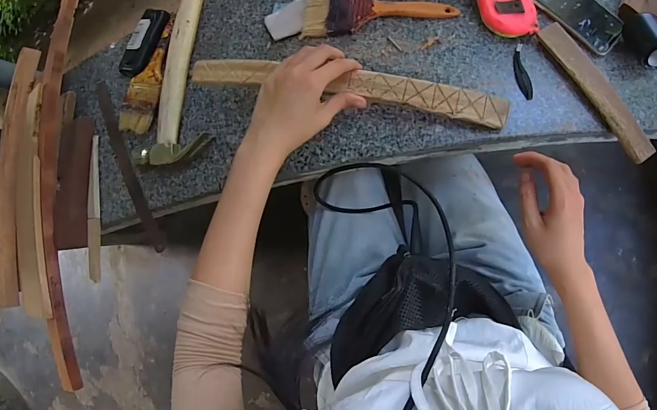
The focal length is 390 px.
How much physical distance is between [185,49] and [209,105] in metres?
0.089

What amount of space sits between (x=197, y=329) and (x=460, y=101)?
1.125ft

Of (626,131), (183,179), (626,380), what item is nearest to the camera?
(626,380)

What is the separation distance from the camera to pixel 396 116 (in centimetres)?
43.5

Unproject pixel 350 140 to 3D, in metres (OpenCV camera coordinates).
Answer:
(0.024, -0.074, 0.443)

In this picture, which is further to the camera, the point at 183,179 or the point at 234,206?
the point at 183,179

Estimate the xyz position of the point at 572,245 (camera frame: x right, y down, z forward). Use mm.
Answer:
(233, 34, 324)

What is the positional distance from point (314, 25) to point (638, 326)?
1.122 metres

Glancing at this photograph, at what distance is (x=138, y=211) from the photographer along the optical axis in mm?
502

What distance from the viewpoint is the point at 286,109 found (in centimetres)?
36.3

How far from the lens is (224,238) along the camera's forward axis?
35.6cm

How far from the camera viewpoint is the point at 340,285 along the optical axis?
0.499 m

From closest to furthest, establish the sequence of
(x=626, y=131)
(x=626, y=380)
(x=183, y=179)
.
(x=626, y=380)
(x=626, y=131)
(x=183, y=179)

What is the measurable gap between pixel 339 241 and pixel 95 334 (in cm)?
118.9

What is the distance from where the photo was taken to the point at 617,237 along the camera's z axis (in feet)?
2.845

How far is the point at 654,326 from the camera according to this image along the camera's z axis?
0.816 m

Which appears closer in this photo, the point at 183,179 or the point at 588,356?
the point at 588,356

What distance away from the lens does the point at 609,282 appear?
0.860 metres

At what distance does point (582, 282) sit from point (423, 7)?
363 mm

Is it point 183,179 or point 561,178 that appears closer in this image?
point 561,178

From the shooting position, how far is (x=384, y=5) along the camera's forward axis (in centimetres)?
43.5

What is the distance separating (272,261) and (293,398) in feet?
2.598

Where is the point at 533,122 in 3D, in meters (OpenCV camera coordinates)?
(0.227, -0.102, 0.398)
